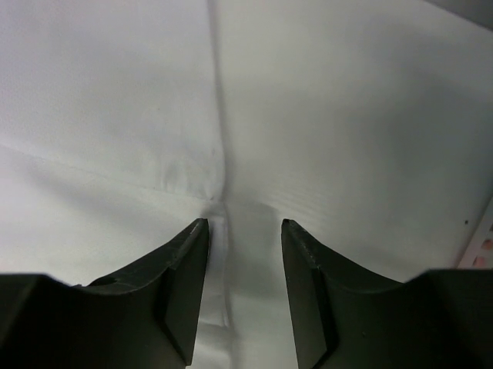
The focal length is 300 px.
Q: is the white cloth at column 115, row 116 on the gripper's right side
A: No.
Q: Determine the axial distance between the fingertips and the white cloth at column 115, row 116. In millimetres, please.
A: 41
